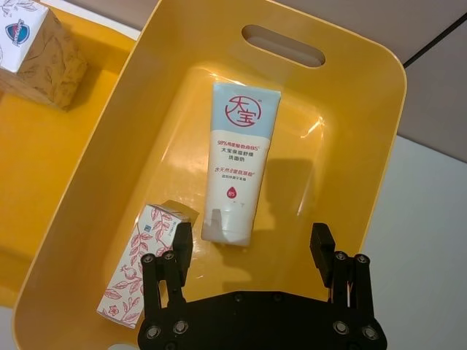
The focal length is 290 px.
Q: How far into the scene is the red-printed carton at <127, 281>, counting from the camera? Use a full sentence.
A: The z-distance from the camera to the red-printed carton at <127, 281> is 23.0 cm.
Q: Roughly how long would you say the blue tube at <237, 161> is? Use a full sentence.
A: Measured along its longest side, the blue tube at <237, 161> is about 14.2 cm.
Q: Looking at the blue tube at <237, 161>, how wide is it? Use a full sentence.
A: The estimated width of the blue tube at <237, 161> is 5.0 cm.
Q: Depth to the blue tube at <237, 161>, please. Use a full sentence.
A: The distance between the lens and the blue tube at <237, 161> is 25.4 cm.
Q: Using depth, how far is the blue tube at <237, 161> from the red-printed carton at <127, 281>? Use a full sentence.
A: Taking depth into account, the blue tube at <237, 161> and the red-printed carton at <127, 281> are 13.5 cm apart.
